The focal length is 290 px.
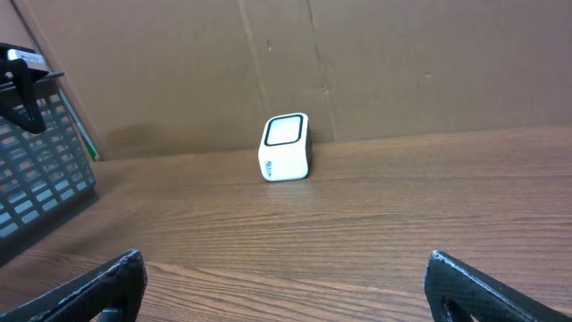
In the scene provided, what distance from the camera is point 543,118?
19.66 inches

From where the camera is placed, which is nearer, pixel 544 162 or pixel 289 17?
pixel 544 162

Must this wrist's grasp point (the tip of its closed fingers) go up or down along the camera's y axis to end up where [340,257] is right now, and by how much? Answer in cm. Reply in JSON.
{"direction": "down", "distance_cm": 8.1}

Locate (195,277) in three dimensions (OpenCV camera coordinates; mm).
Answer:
(-112, 150, 368)

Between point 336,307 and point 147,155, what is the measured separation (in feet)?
2.565

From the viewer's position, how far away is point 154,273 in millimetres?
394

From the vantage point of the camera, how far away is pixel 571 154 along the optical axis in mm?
415

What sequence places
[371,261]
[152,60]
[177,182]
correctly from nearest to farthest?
[371,261], [177,182], [152,60]

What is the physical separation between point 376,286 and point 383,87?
0.396 metres

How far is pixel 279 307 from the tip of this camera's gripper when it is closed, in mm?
239

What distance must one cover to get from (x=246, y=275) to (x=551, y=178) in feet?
1.366

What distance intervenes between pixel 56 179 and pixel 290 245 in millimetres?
506

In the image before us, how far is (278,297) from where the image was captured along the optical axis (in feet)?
1.025

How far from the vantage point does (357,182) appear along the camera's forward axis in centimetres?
48.0

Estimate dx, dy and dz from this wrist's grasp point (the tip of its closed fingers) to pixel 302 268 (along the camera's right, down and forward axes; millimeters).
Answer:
(23, 93, 246)

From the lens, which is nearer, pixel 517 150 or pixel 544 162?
pixel 544 162

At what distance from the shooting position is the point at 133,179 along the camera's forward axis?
74.4 cm

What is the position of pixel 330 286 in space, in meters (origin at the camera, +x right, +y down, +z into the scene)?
(0.050, 0.136, 0.310)

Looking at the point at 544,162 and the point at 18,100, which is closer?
the point at 18,100

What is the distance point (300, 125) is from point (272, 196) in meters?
0.149

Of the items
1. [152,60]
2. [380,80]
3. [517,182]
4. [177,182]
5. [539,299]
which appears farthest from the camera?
[152,60]

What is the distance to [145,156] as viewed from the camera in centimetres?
89.6

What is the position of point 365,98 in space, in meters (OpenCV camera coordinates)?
(0.168, -0.124, 0.589)

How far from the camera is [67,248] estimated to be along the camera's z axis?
505mm

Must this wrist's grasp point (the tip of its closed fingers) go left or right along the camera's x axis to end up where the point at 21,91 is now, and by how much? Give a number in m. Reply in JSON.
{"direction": "left", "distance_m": 0.286}

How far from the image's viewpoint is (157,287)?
0.369 m

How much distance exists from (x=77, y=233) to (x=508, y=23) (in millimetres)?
834
